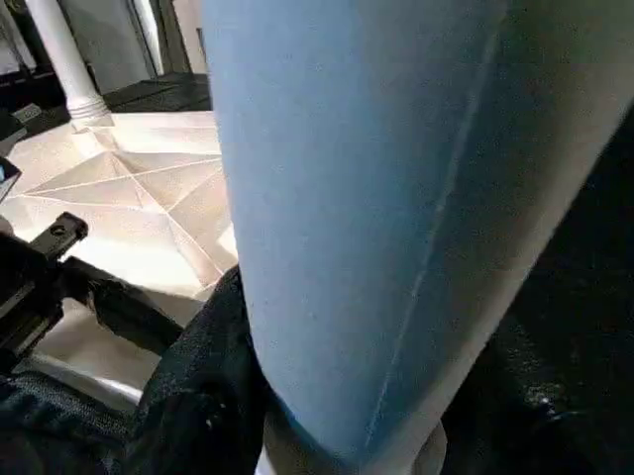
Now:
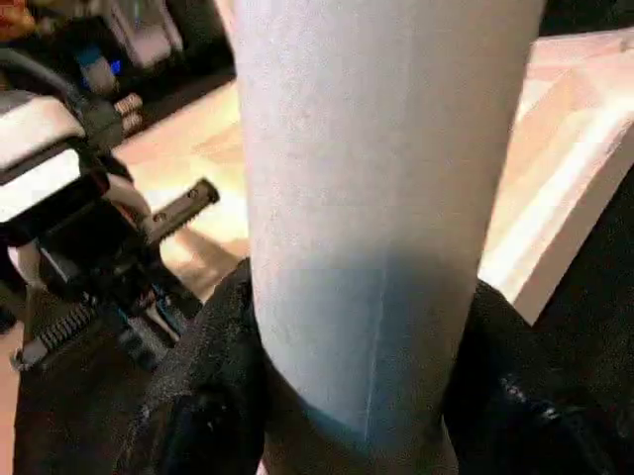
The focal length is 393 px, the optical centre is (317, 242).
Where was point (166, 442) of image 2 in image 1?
on the gripper
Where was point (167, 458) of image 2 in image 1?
on the gripper
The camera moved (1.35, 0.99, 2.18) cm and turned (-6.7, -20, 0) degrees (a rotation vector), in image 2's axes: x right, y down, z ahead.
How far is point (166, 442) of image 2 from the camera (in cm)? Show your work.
Same point in image 1: it moves with the camera, so can't triangulate
Depth by eye: about 5.3 cm
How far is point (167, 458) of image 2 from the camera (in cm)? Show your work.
Same point in image 1: it moves with the camera, so can't triangulate
Depth by eye: about 5.3 cm
